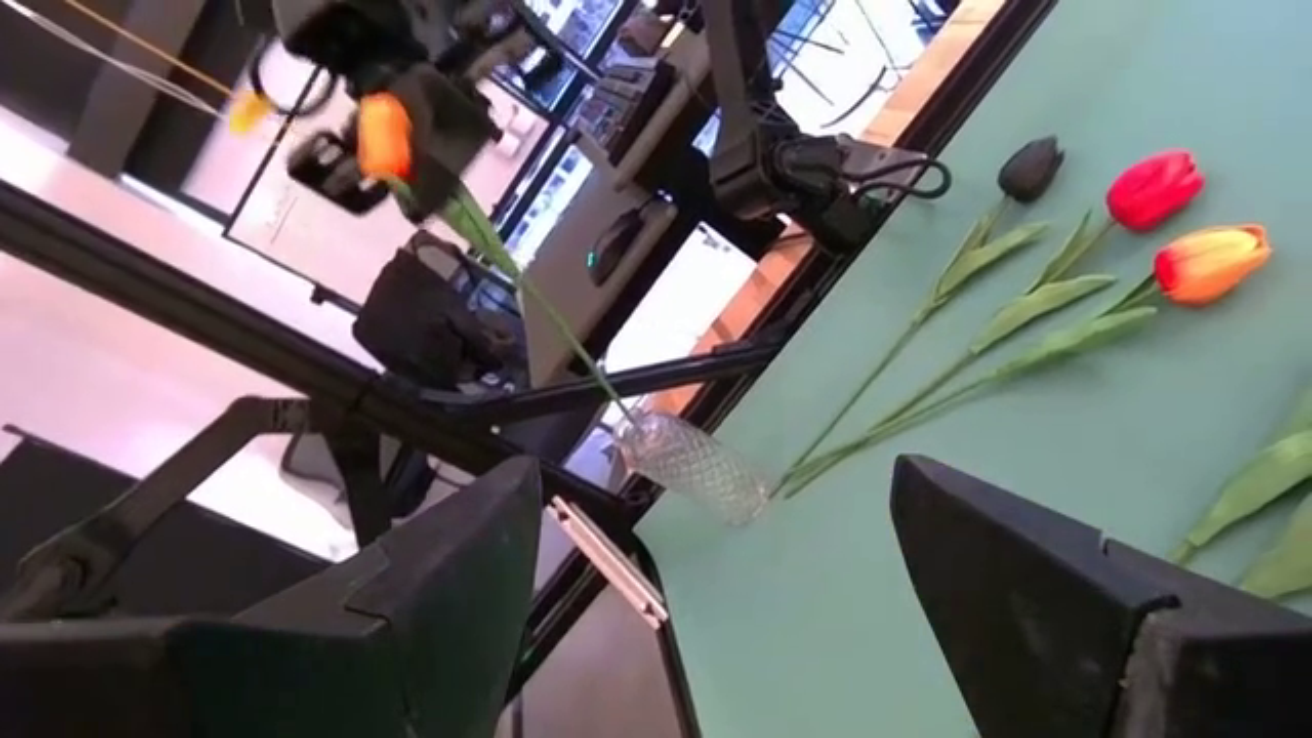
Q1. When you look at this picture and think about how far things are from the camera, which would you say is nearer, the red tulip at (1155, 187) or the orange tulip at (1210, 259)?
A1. orange tulip

